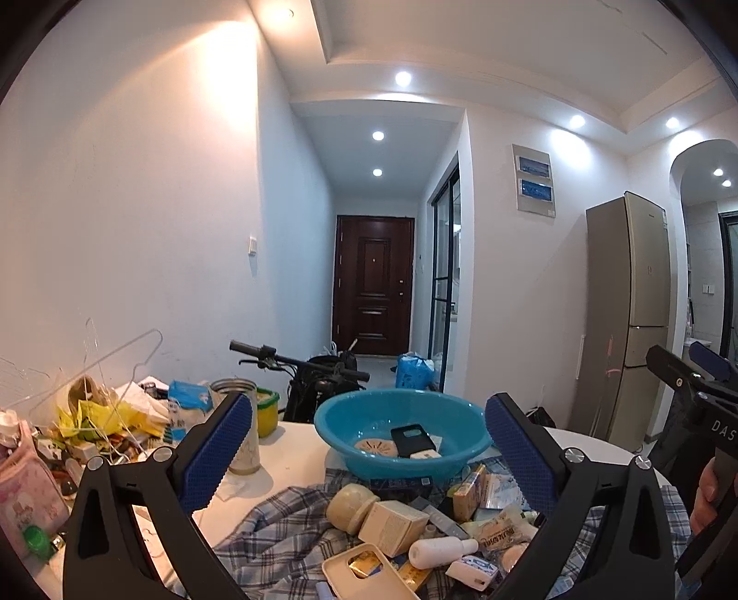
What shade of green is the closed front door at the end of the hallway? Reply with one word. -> Brown
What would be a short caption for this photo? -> Cluttered table in a white-walled home
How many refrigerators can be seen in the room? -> Just one
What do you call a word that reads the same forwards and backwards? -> A palindrome
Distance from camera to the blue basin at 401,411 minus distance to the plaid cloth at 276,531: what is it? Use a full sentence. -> The blue basin at 401,411 sits deeper in the scene than the plaid cloth at 276,531, by 369 mm.
